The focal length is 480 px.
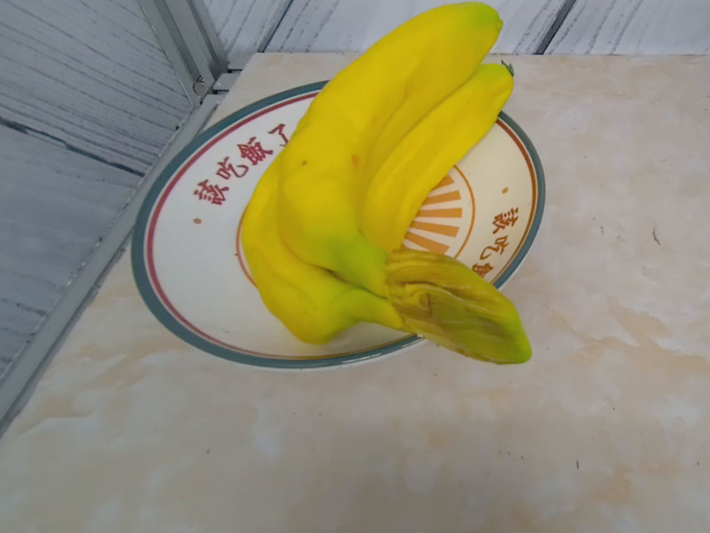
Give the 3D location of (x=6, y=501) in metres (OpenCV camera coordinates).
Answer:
(-0.124, 0.082, 0.214)

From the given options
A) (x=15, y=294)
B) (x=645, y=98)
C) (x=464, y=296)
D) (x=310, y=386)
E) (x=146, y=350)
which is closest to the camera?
(x=464, y=296)

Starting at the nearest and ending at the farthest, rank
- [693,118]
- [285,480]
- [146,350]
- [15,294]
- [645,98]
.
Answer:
1. [285,480]
2. [146,350]
3. [693,118]
4. [645,98]
5. [15,294]

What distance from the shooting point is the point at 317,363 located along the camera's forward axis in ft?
0.630

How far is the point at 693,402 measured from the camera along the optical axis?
165 millimetres

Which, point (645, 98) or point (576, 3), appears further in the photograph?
point (576, 3)

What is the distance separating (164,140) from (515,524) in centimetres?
37.6

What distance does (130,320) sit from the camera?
260mm

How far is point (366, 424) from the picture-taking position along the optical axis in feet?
0.643

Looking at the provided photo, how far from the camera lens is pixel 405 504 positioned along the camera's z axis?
0.172 m

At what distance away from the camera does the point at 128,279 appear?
0.278 meters

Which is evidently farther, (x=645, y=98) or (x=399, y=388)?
(x=645, y=98)

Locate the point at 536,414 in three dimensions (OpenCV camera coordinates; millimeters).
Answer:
(73, 56, 180)

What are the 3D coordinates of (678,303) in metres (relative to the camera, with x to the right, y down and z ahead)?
(0.149, 0.016, 0.194)

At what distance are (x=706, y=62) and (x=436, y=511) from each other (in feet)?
1.144

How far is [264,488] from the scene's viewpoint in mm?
190

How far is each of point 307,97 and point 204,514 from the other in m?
0.220

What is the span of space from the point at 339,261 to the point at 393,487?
0.263 ft

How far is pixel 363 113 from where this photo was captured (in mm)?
212

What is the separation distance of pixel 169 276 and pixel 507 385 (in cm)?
16.0

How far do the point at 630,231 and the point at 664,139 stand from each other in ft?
0.273

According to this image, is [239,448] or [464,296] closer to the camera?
[464,296]

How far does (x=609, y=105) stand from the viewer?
29.7 centimetres
